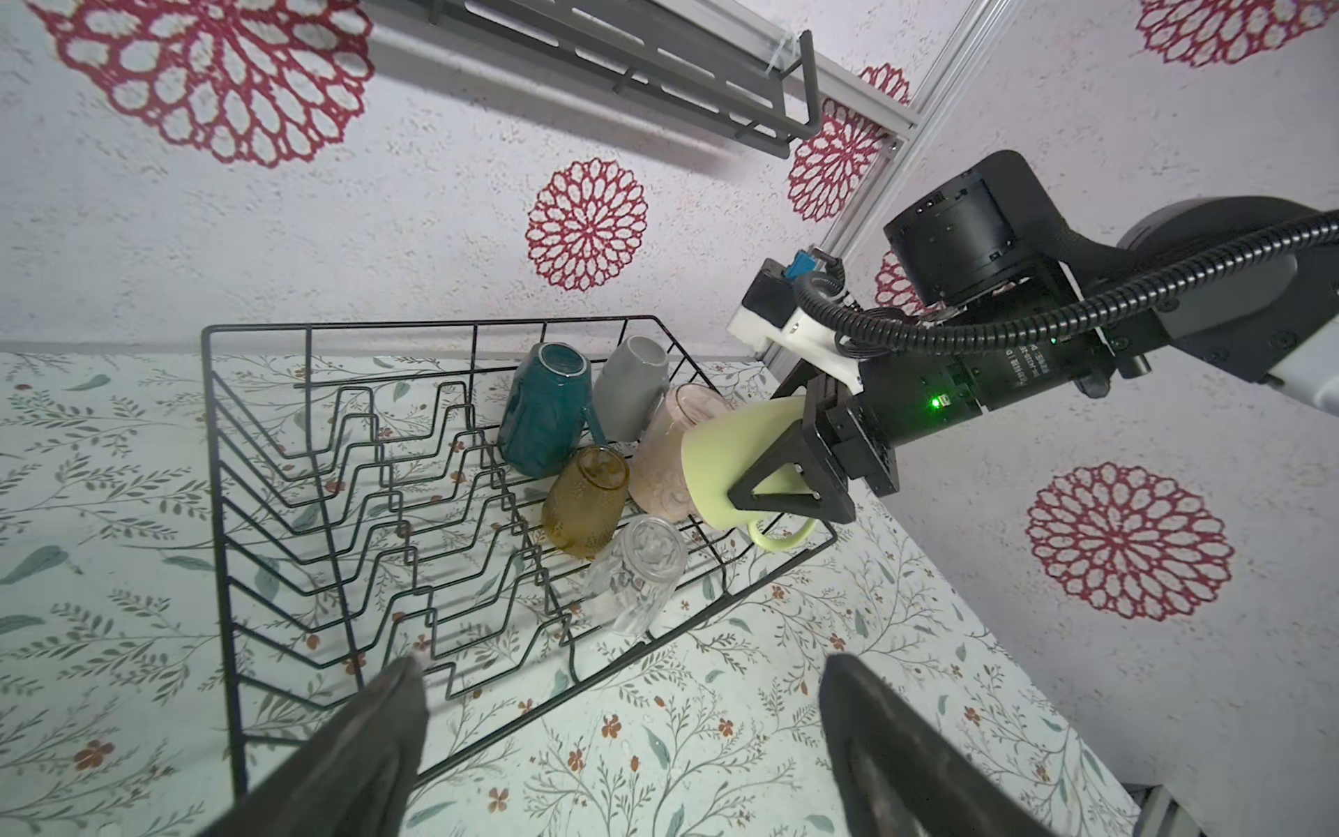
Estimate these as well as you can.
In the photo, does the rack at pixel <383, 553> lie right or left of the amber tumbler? left
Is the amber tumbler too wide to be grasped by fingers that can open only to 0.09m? no
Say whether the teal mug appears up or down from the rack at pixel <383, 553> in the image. up
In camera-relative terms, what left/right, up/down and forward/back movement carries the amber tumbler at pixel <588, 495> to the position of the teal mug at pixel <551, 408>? 0.036m left, 0.070m up and 0.022m forward
